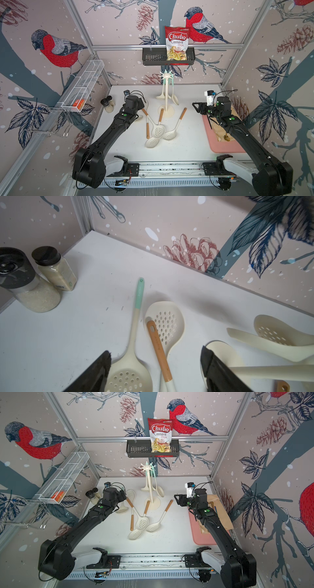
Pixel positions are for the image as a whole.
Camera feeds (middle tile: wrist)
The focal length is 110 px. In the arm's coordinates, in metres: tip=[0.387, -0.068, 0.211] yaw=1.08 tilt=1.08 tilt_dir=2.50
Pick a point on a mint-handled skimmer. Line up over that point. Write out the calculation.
Mint-handled skimmer: at (136, 318)
Where the gripper would land: (134, 364)
Gap right in the picture: about -0.007 m
Gap up in the picture: about 0.104 m
Picture right, in the arm's axes = (cos(yaw), sin(yaw)) = (cos(1.08), sin(1.08)) = (0.471, 0.882)
Picture up, in the arm's axes = (-sin(yaw), cos(yaw)) = (-0.882, 0.471)
Move = gap right * picture right + gap up * picture up = -0.007 * (0.471, 0.882) + 0.104 * (-0.882, 0.471) = (-0.095, 0.043) m
Goal = tip + move = (0.387, -0.068) + (-0.095, 0.043) = (0.292, -0.025) m
Length of the move = sqrt((-0.095)^2 + 0.043^2) = 0.104 m
Lined up before the move (within 0.02 m)? 0.104 >= 0.02, so no
